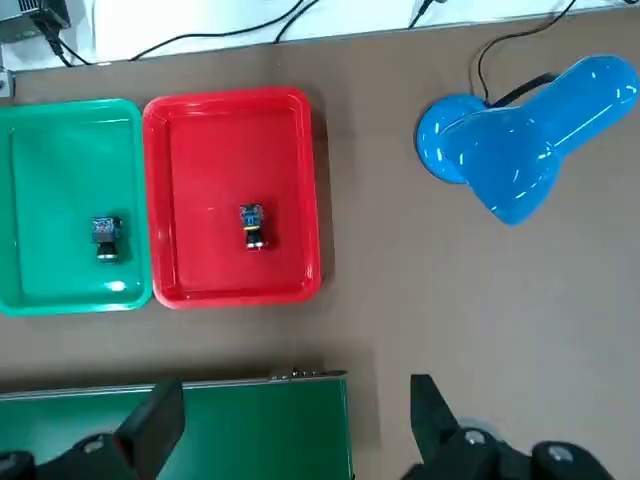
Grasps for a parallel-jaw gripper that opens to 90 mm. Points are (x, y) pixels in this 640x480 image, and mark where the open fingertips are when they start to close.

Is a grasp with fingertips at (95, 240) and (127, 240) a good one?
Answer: Yes

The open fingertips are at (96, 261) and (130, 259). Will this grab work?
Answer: Yes

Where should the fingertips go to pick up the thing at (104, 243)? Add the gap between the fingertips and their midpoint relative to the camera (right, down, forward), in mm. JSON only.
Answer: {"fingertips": [[88, 240], [134, 241]], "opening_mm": 78, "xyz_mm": [-341, -2, 626]}

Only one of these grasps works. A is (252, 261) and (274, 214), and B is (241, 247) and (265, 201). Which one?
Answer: B

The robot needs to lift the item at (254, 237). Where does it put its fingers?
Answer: [[240, 229], [271, 225]]

